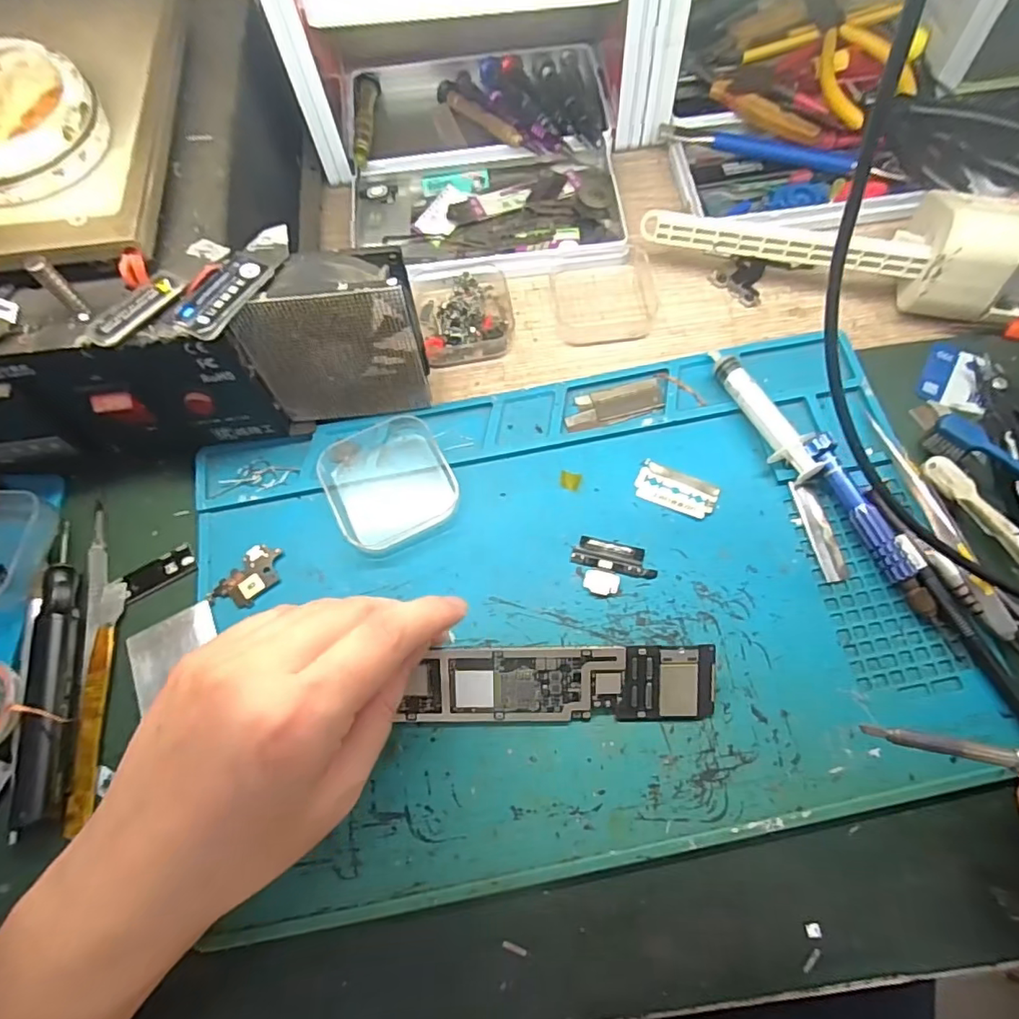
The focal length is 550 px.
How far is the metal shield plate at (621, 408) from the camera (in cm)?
31.0
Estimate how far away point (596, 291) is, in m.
0.334
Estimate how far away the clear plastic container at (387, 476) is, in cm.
29.3
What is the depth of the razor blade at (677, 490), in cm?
29.0
